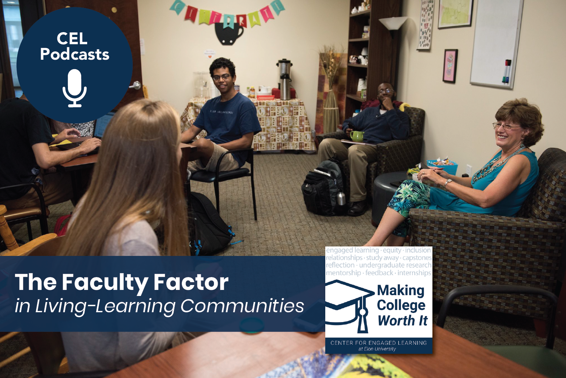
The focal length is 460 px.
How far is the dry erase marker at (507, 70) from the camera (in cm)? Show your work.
Edges: (508, 59), (505, 83)
Actual span across the line of sight ≈ 15.9 cm
Span in pixels = √((508 - 505)² + (83 - 59)²) = 24 px
Distance = focal length · actual span / span in pixels = 460 · 15.9 / 24 = 304.8 cm
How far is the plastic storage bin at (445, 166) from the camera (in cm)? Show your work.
Edges: (427, 160), (457, 169)
Actual span across the line of sight ≈ 22.6 cm
Span in pixels = √((457 - 427)² + (169 - 160)²) = 31 px
Distance = focal length · actual span / span in pixels = 460 · 22.6 / 31 = 335.4 cm
